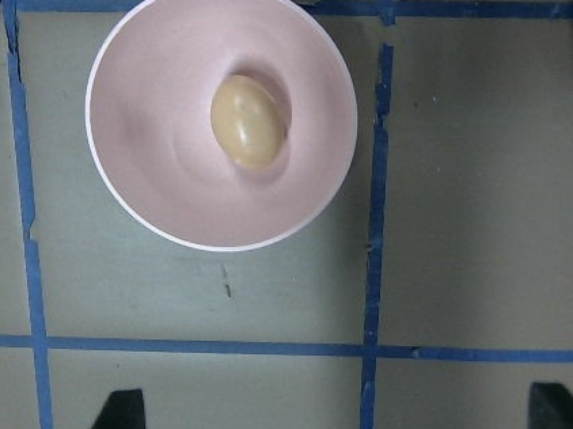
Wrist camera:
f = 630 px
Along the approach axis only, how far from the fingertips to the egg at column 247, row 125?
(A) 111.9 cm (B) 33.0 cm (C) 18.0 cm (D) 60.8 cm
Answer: C
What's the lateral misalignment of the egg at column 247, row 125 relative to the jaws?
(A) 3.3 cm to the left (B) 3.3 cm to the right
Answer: A
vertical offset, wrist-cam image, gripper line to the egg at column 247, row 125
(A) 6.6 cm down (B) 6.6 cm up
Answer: B
